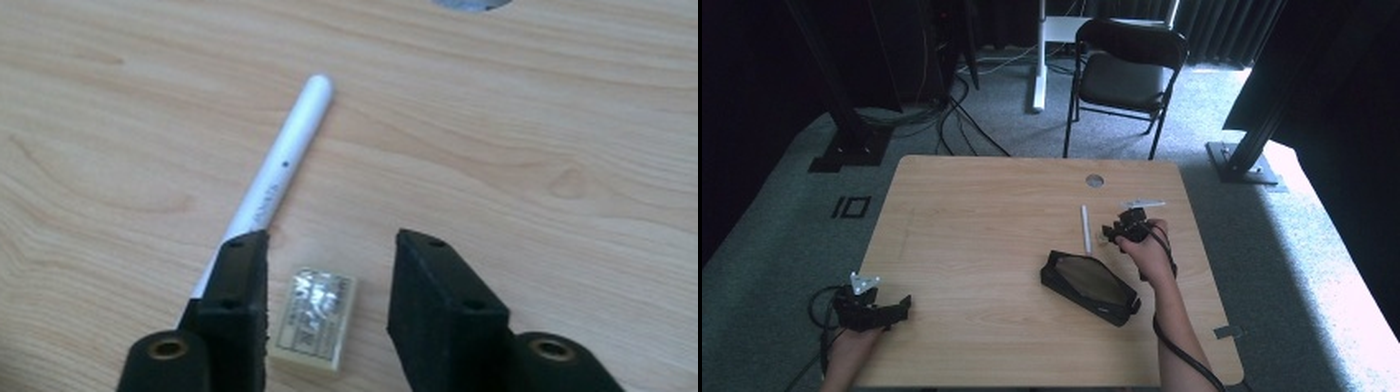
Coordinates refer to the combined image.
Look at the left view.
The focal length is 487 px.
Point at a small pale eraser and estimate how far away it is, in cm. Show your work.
Pixel: (315, 317)
Endpoints: (302, 364), (324, 273)
Span in the image = √((324 - 302)² + (364 - 273)²) = 94 px
Physical span ≈ 3.0 cm
Depth = focal length · physical span / span in the image = 487 · 3.0 / 94 = 15.5 cm
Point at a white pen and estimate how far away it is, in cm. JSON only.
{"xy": [279, 178], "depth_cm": 18.0}
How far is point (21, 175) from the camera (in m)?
0.209
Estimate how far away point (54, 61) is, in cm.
24.1
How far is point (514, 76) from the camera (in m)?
0.203
